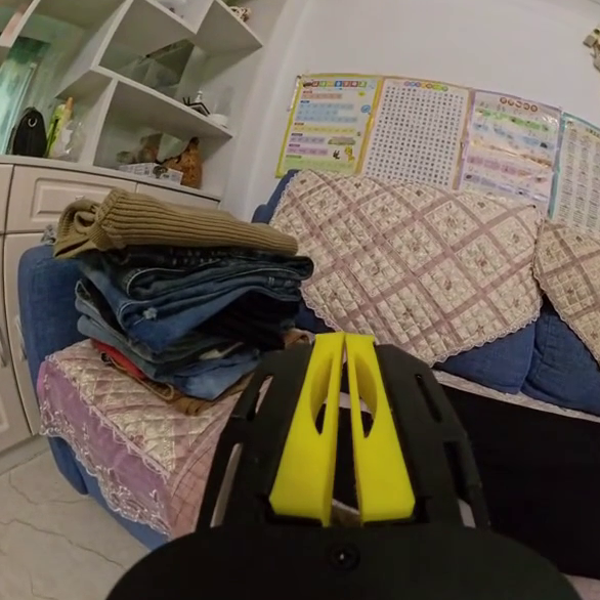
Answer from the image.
**How far is the spot at pixel (532, 144) from where the picture was taken (centimetres)? Digits only.**
129

**How far is the spot at pixel (422, 131) from where the picture was taken (centimetres)? Digits only.**
159

**How far back from the lens is the spot at pixel (559, 147) (centimetres)? Digits only.**
121

**When you look at this picture and think about how far things are from the camera, which would you say is nearer, the spot at pixel (463, 131) or the spot at pixel (276, 451)?**
spot at pixel (276, 451)

**Depth check: is the spot at pixel (294, 504) in front of the spot at pixel (353, 209) from the camera's point of view?**
yes

**Estimate, in the real 3D scene, the distance from the spot at pixel (276, 451) to the spot at pixel (559, 147). (Unit: centimetres) Digits only.**
224

